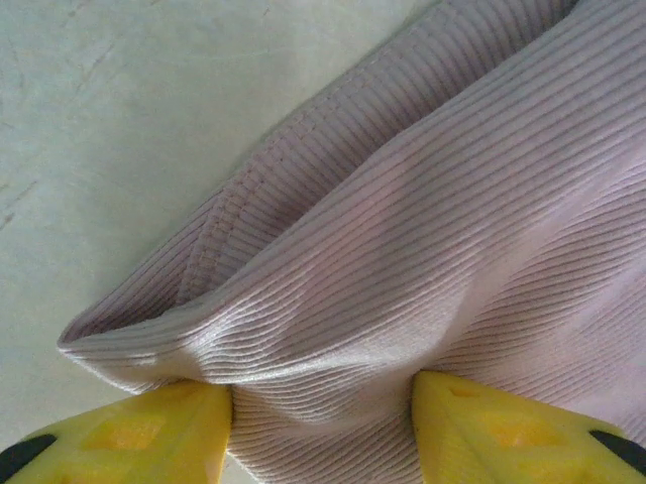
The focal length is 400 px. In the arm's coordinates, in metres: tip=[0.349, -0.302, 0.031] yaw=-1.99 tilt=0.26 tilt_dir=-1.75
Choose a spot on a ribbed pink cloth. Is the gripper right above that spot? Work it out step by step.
Ribbed pink cloth: pixel (440, 216)
Spot straight below the gripper: (320, 393)
Error right in the image ≈ 0.019 m
Error up in the image ≈ 0.045 m
Image right, in the arm's axes = (cos(yaw), sin(yaw)) = (cos(-1.99), sin(-1.99)) = (-0.407, -0.913)
Image up, in the arm's axes = (-sin(yaw), cos(yaw)) = (0.913, -0.407)
Move = error right * image right + error up * image up = 0.019 * (-0.407, -0.913) + 0.045 * (0.913, -0.407) = (0.033, -0.036) m
Goal = tip + move = (0.349, -0.302) + (0.033, -0.036) = (0.382, -0.338) m
Length of the move = sqrt(0.033^2 + (-0.036)^2) = 0.049 m
Lined up (within 0.02 m)? 0.049 >= 0.02, so no
